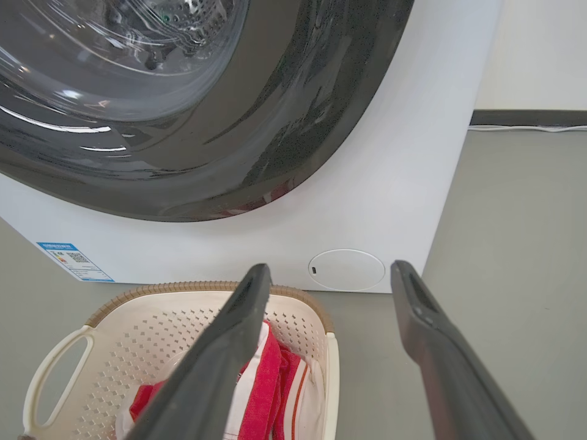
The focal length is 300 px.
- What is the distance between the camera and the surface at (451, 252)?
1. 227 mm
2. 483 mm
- 2.
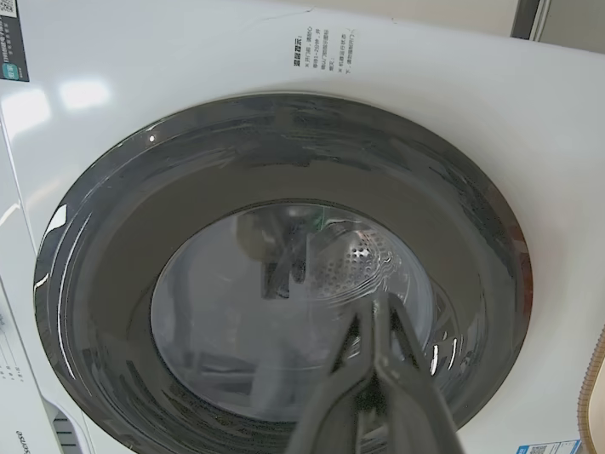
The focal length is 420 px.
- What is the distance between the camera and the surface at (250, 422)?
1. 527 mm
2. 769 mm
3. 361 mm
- 1.
